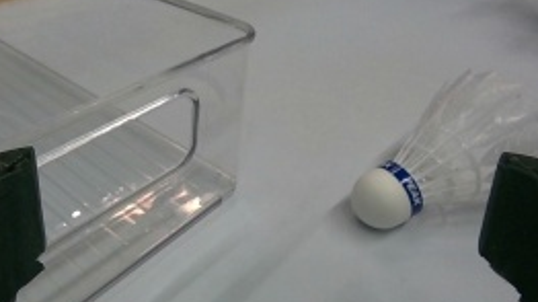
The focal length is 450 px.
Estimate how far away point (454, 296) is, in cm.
17.1
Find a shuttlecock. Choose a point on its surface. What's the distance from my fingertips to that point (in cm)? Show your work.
Where the fingertips would meet: pixel (257, 179), depth ≈ 11.4 cm
Shuttlecock: pixel (481, 122), depth ≈ 18.3 cm
Ahead = object depth − fingertip depth = 18.3 − 11.4 = 6.9 cm
Right of the fingertips ≈ 9.9 cm
Down from the fingertips ≈ -1.9 cm
Distance = √(ahead² + right² + down²) = √(6.9² + 9.9² + (-1.9)²) = 12.2 cm
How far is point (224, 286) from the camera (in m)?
0.169
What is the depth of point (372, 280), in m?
0.175
